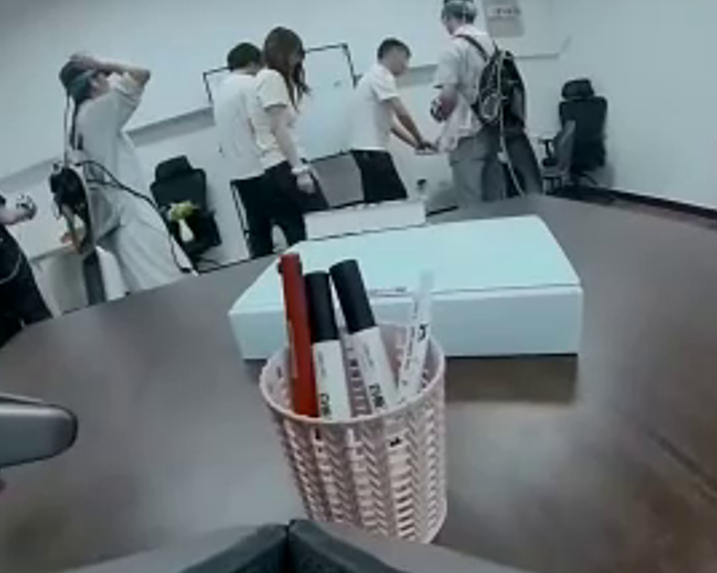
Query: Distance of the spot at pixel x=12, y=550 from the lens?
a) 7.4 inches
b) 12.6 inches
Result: a) 7.4 inches
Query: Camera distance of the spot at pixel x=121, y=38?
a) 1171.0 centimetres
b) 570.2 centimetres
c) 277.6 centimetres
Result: c) 277.6 centimetres
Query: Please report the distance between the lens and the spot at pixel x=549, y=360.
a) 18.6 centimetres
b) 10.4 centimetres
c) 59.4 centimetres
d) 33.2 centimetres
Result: d) 33.2 centimetres
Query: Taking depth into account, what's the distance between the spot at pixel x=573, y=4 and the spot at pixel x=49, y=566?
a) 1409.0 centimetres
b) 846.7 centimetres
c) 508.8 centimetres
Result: c) 508.8 centimetres
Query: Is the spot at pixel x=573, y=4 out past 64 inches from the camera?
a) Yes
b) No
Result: a) Yes
